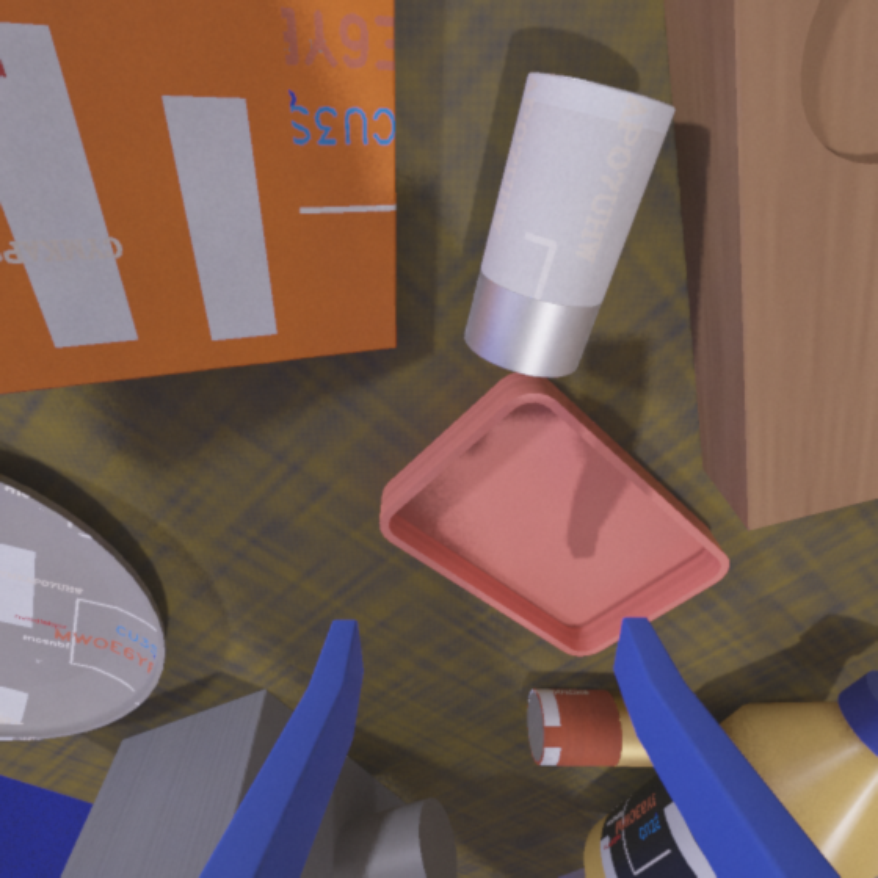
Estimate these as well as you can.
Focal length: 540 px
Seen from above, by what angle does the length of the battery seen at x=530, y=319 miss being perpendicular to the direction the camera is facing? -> about 78°
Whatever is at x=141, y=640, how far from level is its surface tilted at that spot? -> about 20°
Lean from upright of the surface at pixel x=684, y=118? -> about 0°
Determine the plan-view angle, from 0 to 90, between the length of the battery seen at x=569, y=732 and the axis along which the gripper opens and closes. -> about 6°
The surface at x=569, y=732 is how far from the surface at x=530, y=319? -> about 0.162 m
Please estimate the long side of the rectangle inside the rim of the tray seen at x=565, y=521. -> about 0.090 m
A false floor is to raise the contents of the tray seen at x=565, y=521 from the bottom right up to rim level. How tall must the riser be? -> about 0.010 m
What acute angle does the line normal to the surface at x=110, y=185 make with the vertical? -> about 19°
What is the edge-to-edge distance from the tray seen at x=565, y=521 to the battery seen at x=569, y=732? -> about 0.030 m
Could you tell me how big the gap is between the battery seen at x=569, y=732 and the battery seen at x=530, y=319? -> about 0.141 m
